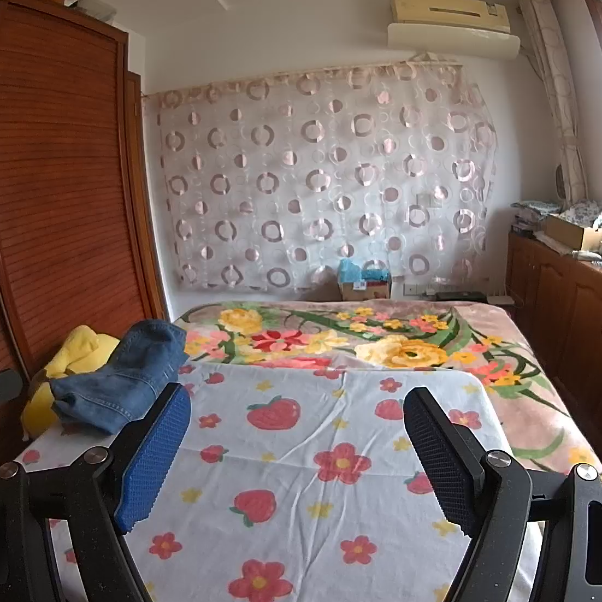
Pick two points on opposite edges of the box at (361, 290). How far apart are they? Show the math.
Physical size ≈ 29.8 cm
Opposite edges: (341, 292), (390, 288)
Apparent size = sqrt((390 - 341)^2 + (292 - 288)^2) = 49 px
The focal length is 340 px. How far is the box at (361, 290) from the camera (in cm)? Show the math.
Depth = focal length * physical size / apparent size = 340 * 29.8 / 49 = 206.8 cm
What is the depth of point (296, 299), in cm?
231.8
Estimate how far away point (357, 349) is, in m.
1.18
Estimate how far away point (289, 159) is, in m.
2.00
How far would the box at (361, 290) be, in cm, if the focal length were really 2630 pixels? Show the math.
Depth = focal length * physical size / apparent size = 2630 * 29.8 / 49 = 1599.5 cm
